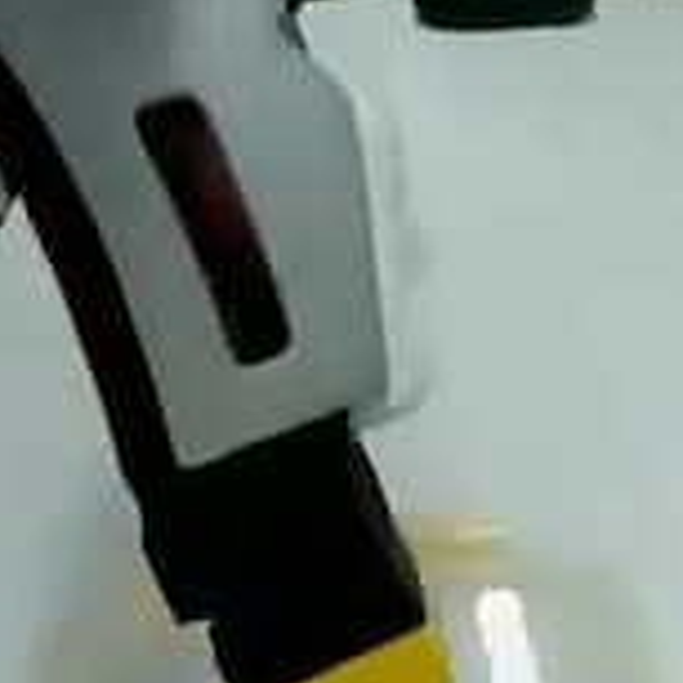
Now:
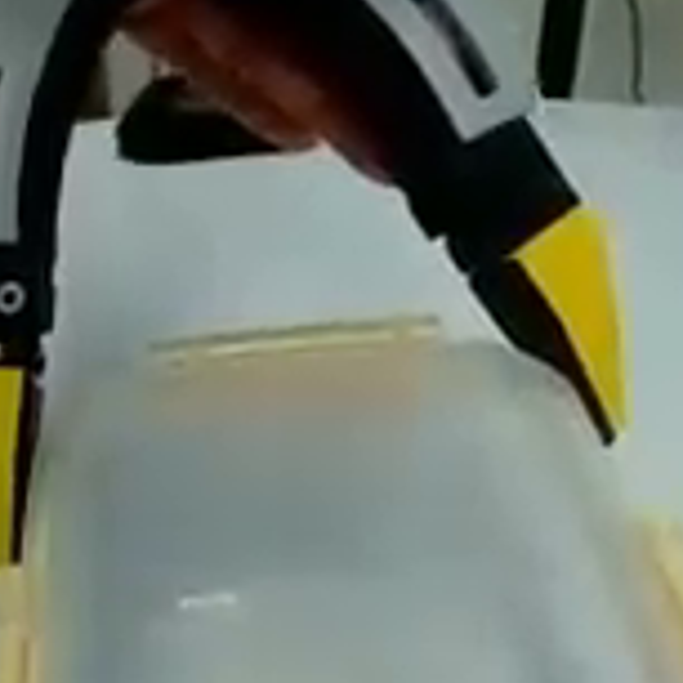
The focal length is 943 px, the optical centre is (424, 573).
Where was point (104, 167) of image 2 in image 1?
[404, 39]
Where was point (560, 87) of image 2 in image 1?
out of view
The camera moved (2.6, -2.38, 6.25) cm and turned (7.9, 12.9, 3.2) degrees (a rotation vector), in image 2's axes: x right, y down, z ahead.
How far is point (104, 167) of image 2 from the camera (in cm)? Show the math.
Same point in image 1: (404, 39)
Lens distortion: too large to triangulate
Depth ≈ 41.9 cm
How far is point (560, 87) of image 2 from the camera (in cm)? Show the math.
Same point in image 1: out of view, so can't triangulate
Depth ≈ 71.0 cm
